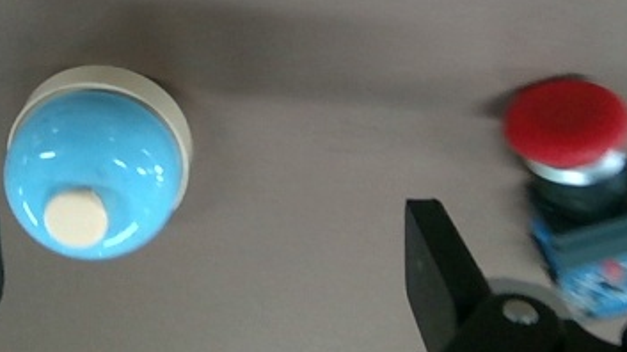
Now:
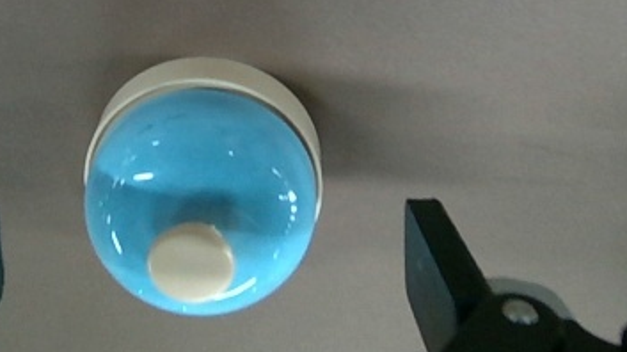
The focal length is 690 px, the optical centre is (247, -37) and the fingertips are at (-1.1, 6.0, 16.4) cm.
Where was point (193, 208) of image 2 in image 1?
[79, 178]
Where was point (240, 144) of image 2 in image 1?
[117, 131]
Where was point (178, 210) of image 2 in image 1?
[69, 180]
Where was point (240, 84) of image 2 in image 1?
[117, 85]
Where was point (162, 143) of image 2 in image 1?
[60, 130]
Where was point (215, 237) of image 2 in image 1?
[94, 199]
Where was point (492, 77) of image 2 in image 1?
[312, 72]
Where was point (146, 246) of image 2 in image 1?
[45, 206]
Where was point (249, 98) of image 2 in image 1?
[123, 96]
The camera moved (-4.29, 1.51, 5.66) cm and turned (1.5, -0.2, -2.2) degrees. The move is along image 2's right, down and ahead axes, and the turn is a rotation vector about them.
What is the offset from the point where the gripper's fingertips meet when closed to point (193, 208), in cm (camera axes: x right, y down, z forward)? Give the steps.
Match in image 1: (79, 178)
Lens distortion: small
With the camera's turn undone = (79, 178) rotated by (-1.5, 0.2, 2.2) degrees = (72, 191)
Shift in x = 72 − 193 = -121 px
Pixels from centre = 72 − 247 = -175 px
Depth = (focal length × move right − pixels from centre × move ahead) / shift = (690 × (-4.29) − (-175) × 5.66) / (-121) = (-2960.1 − (-990.5)) / (-121) = -1969.6 / (-121) = 16.3 cm
Right of the camera = (x − centre x) × depth / focal length = (193 − 247) × 16.3 / 690 = -1.3 cm
Down from the camera = (y − centre y) × depth / focal length = (208 − (-37)) × 16.3 / 690 = 5.8 cm
Offset = (right, down, depth) − fingertips = (-1.3, 5.8, 16.3) − (-1.1, 6.0, 16.4) = (-0.2, -0.2, -0.1) cm
Would the fingertips close on that exact spot? yes
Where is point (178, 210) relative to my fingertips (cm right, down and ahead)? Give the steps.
Match in image 1: (69, 180)
Lens distortion: small
With the camera's turn undone = (69, 180) rotated by (-1.5, 0.2, 2.2) degrees = (61, 193)
Shift in x = 61 − 178 = -117 px
Pixels from centre = 61 − 247 = -186 px
Depth = (focal length × move right − pixels from centre × move ahead) / shift = (690 × (-4.29) − (-186) × 5.66) / (-117) = (-2960.1 − (-1052.76)) / (-117) = -1907.34 / (-117) = 16.3 cm
Right of the camera = (x − centre x) × depth / focal length = (178 − 247) × 16.3 / 690 = -1.6 cm
Down from the camera = (y − centre y) × depth / focal length = (210 − (-37)) × 16.3 / 690 = 5.8 cm
Offset = (right, down, depth) − fingertips = (-1.6, 5.8, 16.3) − (-1.1, 6.0, 16.4) = (-0.5, -0.2, -0.1) cm
Would the fingertips close on that exact spot? yes
